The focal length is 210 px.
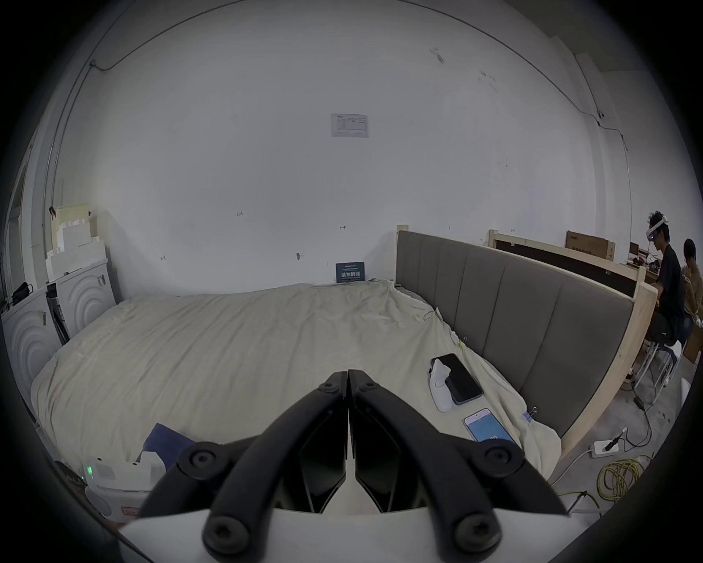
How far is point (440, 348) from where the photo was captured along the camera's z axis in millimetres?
558

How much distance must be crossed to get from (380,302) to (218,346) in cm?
67.0

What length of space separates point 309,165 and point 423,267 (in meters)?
0.83

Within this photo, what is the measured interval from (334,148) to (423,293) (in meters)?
0.93

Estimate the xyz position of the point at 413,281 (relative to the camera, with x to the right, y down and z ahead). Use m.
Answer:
(0.289, -0.002, 0.944)

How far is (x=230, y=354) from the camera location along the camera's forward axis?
560 mm

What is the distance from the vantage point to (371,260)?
1.28m

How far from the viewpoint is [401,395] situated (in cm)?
42.3

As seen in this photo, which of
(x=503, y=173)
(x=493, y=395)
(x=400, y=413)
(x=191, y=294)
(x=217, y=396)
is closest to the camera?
(x=400, y=413)

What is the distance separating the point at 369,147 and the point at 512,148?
1.31 metres

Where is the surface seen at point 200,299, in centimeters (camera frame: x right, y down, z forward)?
(-88.2, 10.2, 100.0)

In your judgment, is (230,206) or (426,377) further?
(230,206)

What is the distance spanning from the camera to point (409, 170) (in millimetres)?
1146

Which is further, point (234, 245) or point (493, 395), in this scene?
point (234, 245)

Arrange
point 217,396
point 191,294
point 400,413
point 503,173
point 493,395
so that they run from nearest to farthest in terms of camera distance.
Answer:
point 400,413 < point 493,395 < point 217,396 < point 191,294 < point 503,173

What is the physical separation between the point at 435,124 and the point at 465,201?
0.58 metres

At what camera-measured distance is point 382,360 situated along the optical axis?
540 mm

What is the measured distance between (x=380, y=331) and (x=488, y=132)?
5.613 ft

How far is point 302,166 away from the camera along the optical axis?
3.436ft

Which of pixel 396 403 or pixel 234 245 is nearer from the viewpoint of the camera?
pixel 396 403

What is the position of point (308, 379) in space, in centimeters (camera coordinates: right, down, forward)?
(-11.2, 24.8, 48.6)

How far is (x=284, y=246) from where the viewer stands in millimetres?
1166

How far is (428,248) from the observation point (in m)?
0.81
